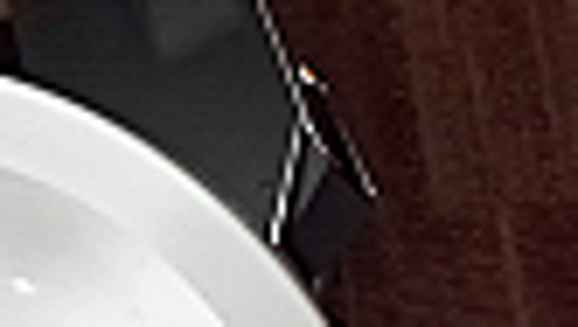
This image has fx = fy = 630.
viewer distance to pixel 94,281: 6.4 inches
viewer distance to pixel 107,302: 6.4 inches
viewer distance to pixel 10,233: 6.2 inches
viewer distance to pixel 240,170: 20.2 inches
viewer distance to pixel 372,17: 31.2 inches
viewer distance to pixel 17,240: 6.3 inches
